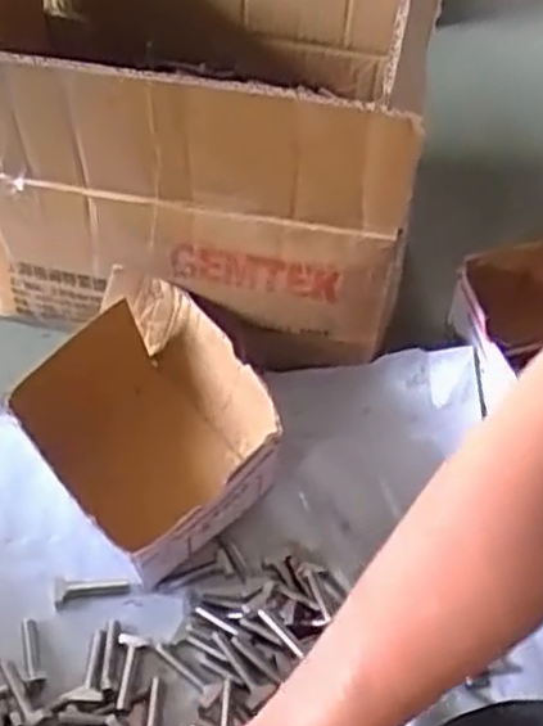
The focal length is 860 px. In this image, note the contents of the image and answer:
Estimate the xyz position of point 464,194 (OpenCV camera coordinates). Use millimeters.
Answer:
(193, -169, 887)

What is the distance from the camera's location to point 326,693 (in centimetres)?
37.8

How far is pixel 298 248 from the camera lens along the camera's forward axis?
1.992 feet

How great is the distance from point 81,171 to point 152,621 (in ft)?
1.045

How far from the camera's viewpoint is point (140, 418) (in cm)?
68.3

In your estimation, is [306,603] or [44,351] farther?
[44,351]

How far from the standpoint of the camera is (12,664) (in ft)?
1.847

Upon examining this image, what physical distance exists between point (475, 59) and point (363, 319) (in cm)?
46.5

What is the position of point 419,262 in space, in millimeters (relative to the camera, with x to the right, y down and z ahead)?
(148, -100, 882)

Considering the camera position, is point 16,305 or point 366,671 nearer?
point 366,671

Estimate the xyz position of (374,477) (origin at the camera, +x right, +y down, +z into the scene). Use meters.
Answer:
(0.080, 0.090, 0.673)

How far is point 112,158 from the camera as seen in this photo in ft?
1.901

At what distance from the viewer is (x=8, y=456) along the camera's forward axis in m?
0.669

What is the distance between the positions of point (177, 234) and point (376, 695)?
361 millimetres

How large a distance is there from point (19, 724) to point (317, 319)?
13.90 inches

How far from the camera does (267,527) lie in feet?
2.101

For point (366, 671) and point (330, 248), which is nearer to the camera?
point (366, 671)

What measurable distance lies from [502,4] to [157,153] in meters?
0.665

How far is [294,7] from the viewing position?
2.318ft

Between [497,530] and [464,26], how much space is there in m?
0.797

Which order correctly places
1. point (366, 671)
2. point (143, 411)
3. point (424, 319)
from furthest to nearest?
1. point (424, 319)
2. point (143, 411)
3. point (366, 671)

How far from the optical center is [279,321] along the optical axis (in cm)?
66.7

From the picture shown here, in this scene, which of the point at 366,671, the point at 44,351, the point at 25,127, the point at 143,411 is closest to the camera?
the point at 366,671
